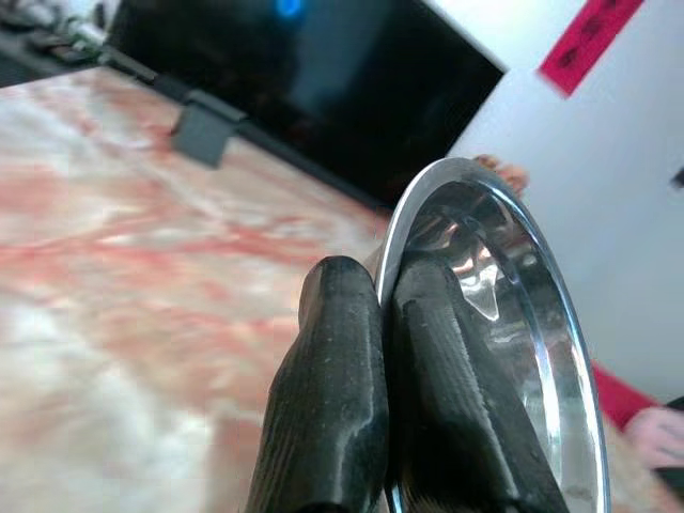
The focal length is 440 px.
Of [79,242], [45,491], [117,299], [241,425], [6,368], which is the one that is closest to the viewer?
[45,491]

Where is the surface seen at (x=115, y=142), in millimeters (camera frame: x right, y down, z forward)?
(-249, -124, 465)

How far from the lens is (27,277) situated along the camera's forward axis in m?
0.24

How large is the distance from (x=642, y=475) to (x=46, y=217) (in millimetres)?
665

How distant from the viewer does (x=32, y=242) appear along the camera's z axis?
26.8cm

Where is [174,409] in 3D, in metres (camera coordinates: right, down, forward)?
(-0.089, 0.080, 0.223)

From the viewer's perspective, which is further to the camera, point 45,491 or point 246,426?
point 246,426

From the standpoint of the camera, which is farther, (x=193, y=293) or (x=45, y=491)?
(x=193, y=293)

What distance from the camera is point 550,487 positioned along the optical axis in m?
0.06

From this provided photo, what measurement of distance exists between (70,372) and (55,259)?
0.09m

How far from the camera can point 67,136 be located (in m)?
0.42

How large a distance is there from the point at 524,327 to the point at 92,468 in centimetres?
19.1

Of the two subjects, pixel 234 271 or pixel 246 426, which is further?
pixel 234 271

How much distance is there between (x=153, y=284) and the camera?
0.30m

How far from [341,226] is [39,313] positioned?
47.1 centimetres

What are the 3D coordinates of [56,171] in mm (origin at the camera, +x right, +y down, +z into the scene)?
(-238, -70, 351)

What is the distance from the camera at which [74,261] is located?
0.27 meters

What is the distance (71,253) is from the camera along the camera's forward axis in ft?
0.91

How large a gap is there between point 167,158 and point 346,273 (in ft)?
1.60

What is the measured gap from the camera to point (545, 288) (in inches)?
7.22

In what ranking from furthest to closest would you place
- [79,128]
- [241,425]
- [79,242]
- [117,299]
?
[79,128]
[79,242]
[117,299]
[241,425]

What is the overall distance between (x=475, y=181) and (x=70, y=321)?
0.22 m

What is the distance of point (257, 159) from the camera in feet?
2.38
